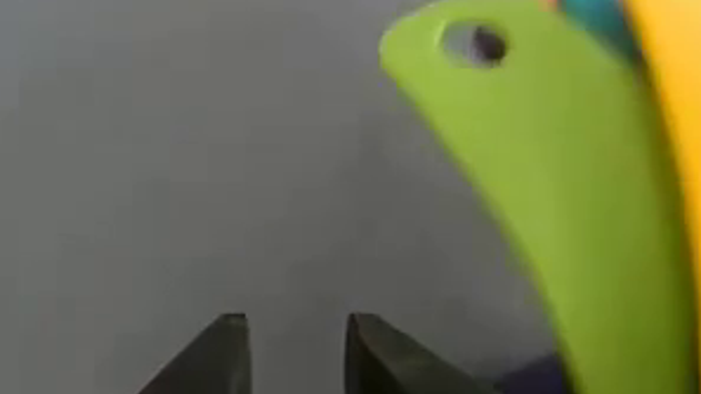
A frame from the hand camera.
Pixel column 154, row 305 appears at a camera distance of 0.13 metres.
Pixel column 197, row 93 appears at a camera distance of 0.14 metres.
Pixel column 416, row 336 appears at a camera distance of 0.14 metres.
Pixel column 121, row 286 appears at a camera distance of 0.13 metres.
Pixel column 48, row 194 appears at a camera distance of 0.13 metres.
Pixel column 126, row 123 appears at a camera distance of 0.14 metres.
